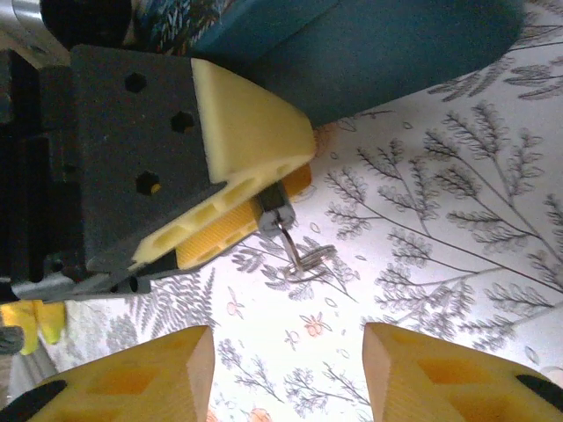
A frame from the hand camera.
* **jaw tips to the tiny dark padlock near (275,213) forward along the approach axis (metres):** 0.031
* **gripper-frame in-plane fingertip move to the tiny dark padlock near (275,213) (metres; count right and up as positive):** -0.004, 0.024
